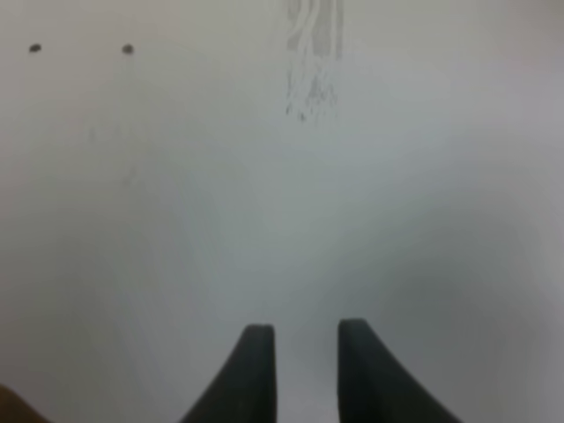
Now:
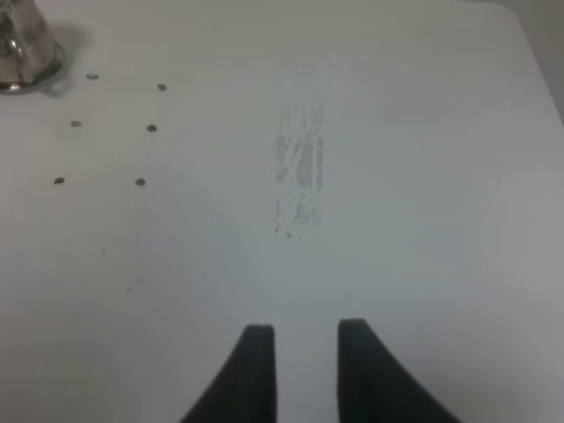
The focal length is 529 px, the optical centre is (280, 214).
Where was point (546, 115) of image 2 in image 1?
out of view
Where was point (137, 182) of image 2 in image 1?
[123, 49]
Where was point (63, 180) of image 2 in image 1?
[39, 47]
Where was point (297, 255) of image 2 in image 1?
[311, 141]
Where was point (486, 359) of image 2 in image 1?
[517, 263]
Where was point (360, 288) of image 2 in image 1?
[382, 181]
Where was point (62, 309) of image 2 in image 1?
[50, 204]
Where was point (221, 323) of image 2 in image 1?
[226, 221]
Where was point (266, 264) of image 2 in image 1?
[275, 153]
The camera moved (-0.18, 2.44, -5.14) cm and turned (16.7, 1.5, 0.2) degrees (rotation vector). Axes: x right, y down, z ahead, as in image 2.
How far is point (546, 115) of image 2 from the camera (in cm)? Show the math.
Match in image 1: out of view, so can't triangulate
Depth ≈ 52.4 cm
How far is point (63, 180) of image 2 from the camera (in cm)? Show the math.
Match in image 1: (39, 47)
Lens distortion: small
Without the rotation = (39, 47) rotated by (-16.7, -1.5, -0.2) degrees = (33, 206)
Disparity in x = 33 - 63 = -30 px
Pixels from centre = 33 - 280 = -247 px
Depth = (focal length × move right - pixels from centre × move ahead) / disparity = (529 × (-0.18) - (-247) × (-5.14)) / (-30) = (-95.22 - 1269.58) / (-30) = -1364.8 / (-30) = 45.5 cm
